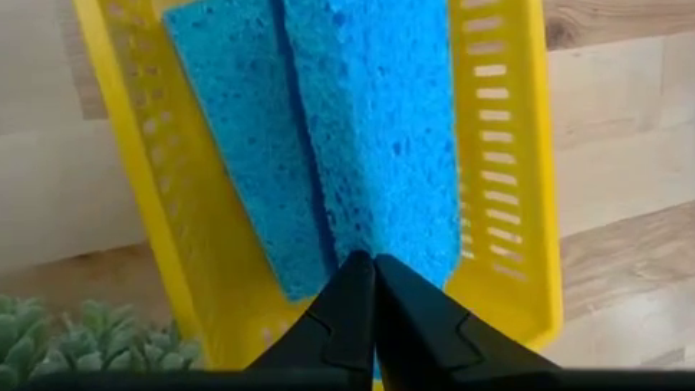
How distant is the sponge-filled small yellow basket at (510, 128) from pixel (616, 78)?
approx 10.7 cm
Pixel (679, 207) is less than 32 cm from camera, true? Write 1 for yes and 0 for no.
1
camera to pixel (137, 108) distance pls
The camera is 10.7 cm from pixel (137, 108).
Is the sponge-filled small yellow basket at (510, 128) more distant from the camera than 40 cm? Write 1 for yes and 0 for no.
0
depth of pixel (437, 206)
Looks like 12.5 cm.
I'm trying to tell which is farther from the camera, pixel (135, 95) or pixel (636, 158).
It would be pixel (636, 158).
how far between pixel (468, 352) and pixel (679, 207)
Just about 24.7 cm.
